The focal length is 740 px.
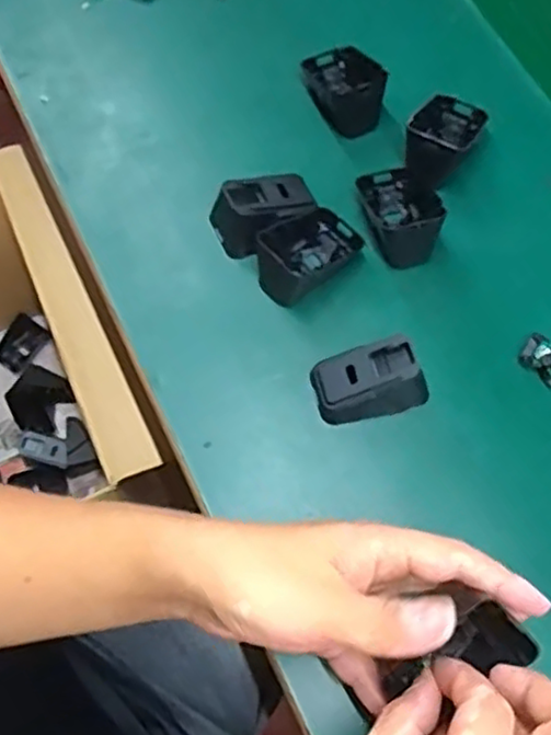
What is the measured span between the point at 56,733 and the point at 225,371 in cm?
22.5

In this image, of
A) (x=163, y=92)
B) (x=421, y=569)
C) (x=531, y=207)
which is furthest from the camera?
(x=163, y=92)

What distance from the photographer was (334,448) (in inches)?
17.88

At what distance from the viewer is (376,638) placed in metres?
0.324

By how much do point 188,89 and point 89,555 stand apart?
1.169ft

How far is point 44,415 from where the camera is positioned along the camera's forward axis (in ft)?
3.032

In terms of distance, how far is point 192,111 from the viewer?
0.545 m

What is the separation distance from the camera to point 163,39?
574 millimetres

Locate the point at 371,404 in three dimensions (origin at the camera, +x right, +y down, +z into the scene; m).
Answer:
(0.059, 0.023, 0.449)

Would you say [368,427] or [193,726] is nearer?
[368,427]

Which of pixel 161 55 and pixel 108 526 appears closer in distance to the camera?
pixel 108 526

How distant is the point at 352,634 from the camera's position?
1.071ft

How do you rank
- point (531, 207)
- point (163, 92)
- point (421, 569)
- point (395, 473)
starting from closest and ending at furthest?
point (421, 569)
point (395, 473)
point (531, 207)
point (163, 92)

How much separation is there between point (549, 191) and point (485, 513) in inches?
8.96

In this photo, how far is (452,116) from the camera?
1.697 feet

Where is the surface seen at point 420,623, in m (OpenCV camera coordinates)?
(0.064, 0.113, 0.320)

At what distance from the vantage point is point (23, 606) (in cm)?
36.7

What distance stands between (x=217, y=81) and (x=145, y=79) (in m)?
0.056

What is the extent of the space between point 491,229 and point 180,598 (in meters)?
0.319

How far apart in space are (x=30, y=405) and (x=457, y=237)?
60.5 centimetres

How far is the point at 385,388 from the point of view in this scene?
0.438m

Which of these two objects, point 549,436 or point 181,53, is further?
point 181,53

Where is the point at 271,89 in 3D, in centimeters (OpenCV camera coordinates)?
(-0.3, -20.5, 54.9)
